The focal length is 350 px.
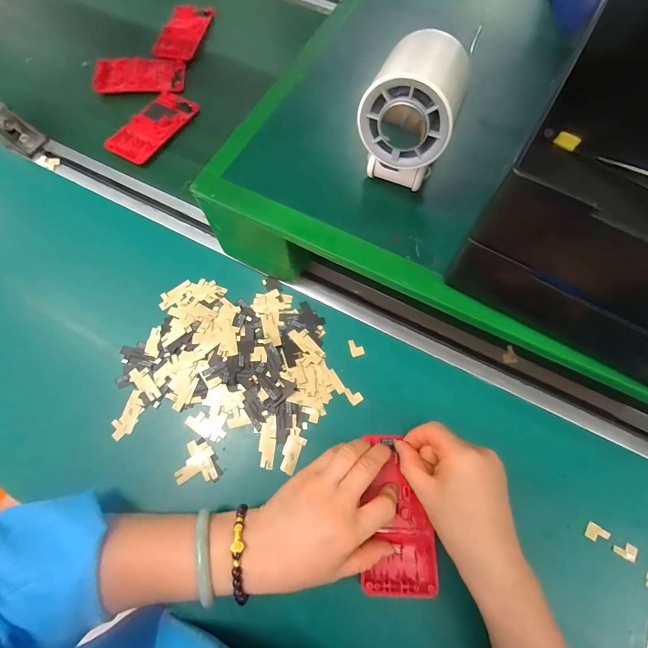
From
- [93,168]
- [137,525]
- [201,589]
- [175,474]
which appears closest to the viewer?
[201,589]

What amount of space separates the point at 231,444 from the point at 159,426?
72mm

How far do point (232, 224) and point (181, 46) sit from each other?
0.36 metres

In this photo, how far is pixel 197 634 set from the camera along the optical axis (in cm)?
25.4

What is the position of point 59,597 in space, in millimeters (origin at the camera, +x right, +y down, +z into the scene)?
(-184, 190, 235)

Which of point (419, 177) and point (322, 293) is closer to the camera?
point (419, 177)

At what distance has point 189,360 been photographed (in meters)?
0.35

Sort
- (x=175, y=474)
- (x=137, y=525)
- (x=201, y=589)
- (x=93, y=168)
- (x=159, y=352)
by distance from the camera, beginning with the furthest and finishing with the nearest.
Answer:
(x=93, y=168) > (x=159, y=352) > (x=175, y=474) > (x=137, y=525) > (x=201, y=589)

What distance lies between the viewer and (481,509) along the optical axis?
0.24 metres

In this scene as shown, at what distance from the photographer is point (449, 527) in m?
0.25

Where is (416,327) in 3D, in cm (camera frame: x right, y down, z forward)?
(10.4, 0.5, 38.9)

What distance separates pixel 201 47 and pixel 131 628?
686 mm

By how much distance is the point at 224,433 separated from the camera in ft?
1.08

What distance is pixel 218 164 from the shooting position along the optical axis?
0.30 meters

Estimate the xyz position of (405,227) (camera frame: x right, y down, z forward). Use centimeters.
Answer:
(6.6, -7.8, 28.3)

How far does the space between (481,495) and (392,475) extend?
0.09 metres

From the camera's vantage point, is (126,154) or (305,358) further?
(126,154)

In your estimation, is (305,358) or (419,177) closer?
(419,177)

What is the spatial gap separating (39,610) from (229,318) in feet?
0.84

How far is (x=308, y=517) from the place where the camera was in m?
0.25

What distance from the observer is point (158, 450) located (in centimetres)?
32.5

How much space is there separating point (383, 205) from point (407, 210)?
0.02 m

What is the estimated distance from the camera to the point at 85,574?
242 millimetres
